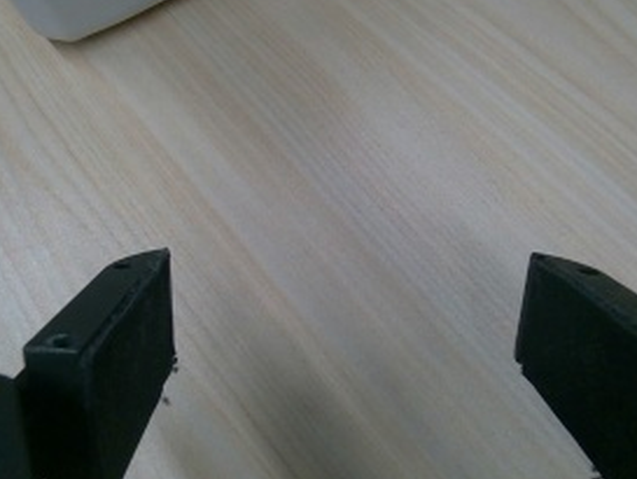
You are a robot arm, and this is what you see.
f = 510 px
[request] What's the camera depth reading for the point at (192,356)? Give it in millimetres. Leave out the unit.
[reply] 139
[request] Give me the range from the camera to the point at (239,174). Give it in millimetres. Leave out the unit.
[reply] 158
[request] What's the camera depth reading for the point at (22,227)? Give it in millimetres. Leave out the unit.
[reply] 147
